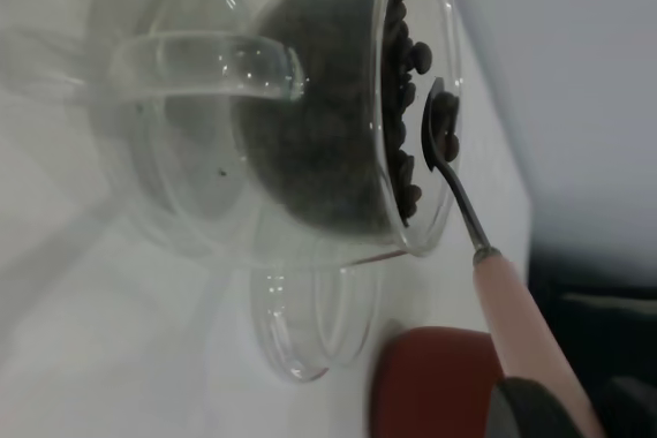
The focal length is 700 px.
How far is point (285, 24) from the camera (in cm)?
18.8
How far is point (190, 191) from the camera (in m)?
0.233
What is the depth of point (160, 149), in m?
0.214
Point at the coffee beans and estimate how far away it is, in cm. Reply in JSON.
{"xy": [410, 89], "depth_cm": 23.1}
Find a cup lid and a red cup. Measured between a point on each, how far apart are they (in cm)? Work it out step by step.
Cup lid: pixel (311, 321), depth ≈ 33.3 cm
Red cup: pixel (431, 405), depth ≈ 37.8 cm
Offset in the image plane ≈ 8.1 cm
Depth offset = 37.8 - 33.3 = 4.5 cm
Straight-line distance = √(offset in the image plane² + depth offset²) = √(8.1² + 4.5²) = 9.3 cm
